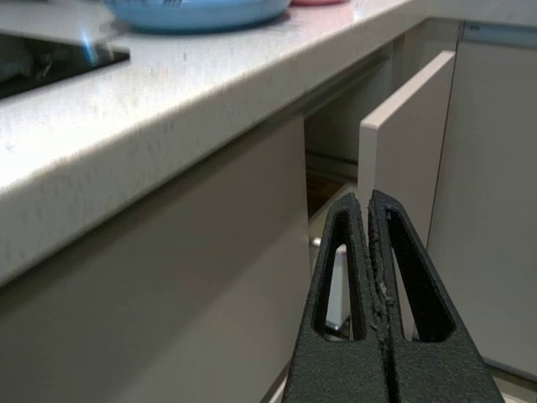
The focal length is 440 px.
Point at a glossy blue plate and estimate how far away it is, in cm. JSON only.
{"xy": [156, 9], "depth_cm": 39.4}
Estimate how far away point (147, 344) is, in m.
0.333
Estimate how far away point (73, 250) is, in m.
0.254
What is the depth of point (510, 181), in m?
0.760
